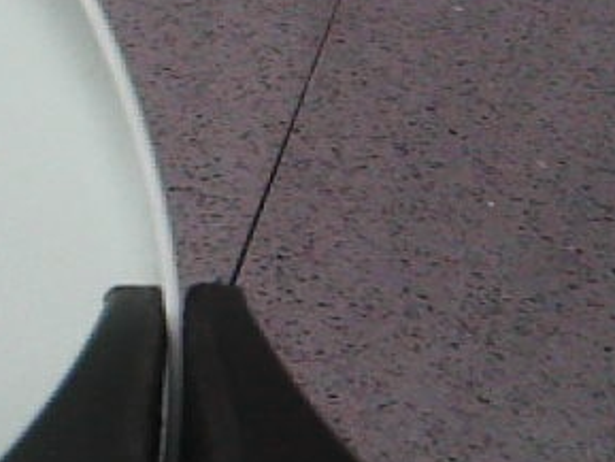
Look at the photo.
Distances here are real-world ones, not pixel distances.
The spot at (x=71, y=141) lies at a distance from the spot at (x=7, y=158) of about 10 millimetres.
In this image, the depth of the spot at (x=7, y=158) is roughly 138 millimetres.
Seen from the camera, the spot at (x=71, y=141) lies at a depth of 136 millimetres.
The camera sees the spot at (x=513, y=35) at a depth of 471 millimetres.
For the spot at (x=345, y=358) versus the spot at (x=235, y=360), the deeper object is the spot at (x=345, y=358).
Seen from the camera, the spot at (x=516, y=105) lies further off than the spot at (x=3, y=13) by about 304 millimetres.
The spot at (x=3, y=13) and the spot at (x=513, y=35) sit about 364 millimetres from each other.
